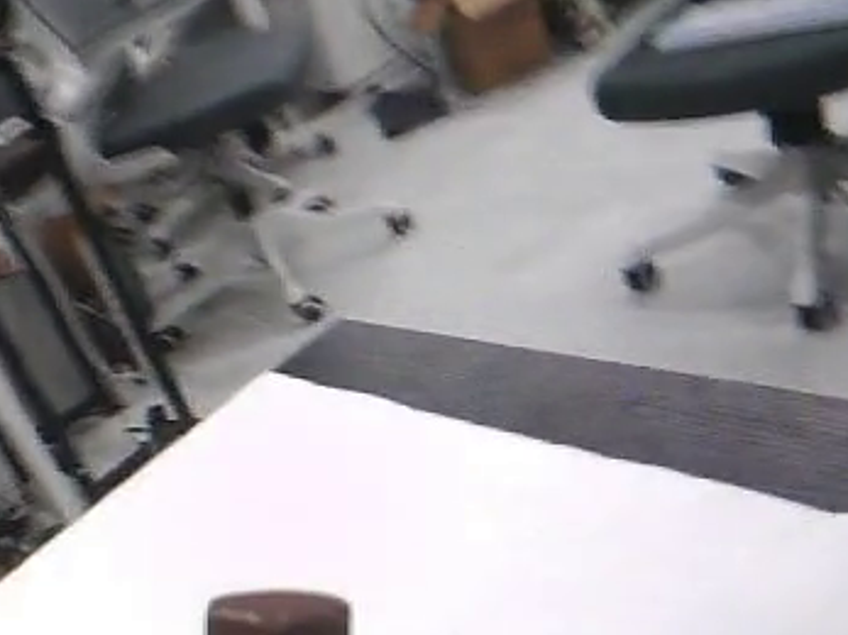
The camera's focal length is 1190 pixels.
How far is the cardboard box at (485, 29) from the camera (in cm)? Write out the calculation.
Physical size ~ 28.2 cm
Endpoints: (442, 49), (540, 5)
Size in pixels = sqrt((540 - 442)**2 + (49 - 5)**2) = 107 px
Distance = focal length * physical size / size in pixels = 1190 * 28.2 / 107 = 313.6 cm
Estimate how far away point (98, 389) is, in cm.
258.2
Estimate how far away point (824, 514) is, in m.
0.511
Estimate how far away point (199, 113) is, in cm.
244.9
